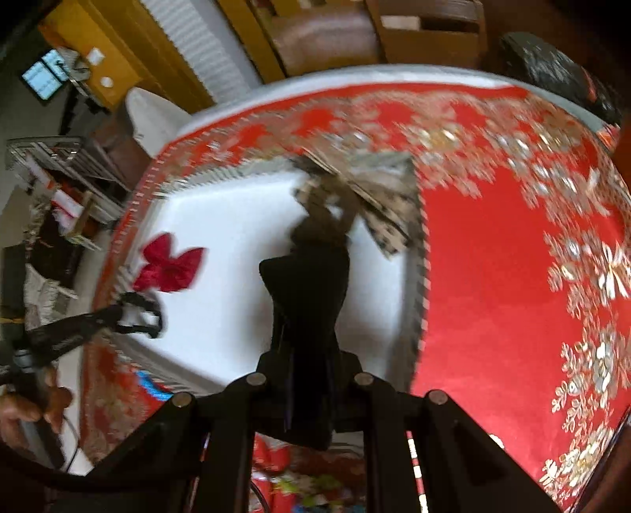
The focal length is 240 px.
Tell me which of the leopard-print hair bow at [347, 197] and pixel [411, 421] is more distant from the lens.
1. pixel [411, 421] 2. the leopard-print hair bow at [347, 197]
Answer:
2
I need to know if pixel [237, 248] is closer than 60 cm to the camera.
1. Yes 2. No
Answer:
1
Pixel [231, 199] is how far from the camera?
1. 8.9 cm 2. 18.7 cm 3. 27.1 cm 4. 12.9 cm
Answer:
3
